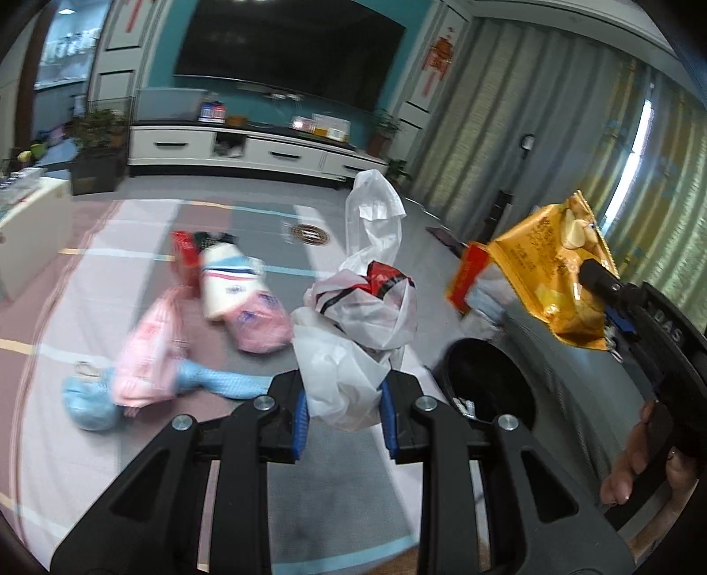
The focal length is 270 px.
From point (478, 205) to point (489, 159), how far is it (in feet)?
1.440

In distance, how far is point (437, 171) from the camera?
246.3 centimetres

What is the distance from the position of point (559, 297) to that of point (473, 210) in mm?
2352

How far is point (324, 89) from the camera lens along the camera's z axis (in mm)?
1751

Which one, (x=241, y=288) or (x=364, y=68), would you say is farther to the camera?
(x=364, y=68)

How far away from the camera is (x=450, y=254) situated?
194.7 centimetres

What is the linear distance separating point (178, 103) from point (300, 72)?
0.933 m

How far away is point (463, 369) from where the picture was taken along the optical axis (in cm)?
47.5

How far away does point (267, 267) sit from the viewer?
43.5 cm

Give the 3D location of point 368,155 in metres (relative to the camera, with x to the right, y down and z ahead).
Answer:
(0.223, -1.151, 2.215)

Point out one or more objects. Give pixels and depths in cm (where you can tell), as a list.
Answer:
- black bin [490,384]: 46.6 cm
- white package [229,278]: 31.9 cm
- blue bag [88,402]
- mat [131,282]: 30.2 cm
- crumpled white plastic bag [349,354]: 9.6 cm
- pink bag [150,354]: 18.2 cm

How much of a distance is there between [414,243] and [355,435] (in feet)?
5.590

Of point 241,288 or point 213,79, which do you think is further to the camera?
point 213,79

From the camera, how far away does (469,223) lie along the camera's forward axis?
2.196 meters

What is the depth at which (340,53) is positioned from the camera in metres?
1.561

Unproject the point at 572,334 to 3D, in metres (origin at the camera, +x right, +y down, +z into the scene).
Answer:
(0.157, 0.034, 0.135)

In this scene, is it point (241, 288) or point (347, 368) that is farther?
point (241, 288)

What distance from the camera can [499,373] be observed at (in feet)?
1.483
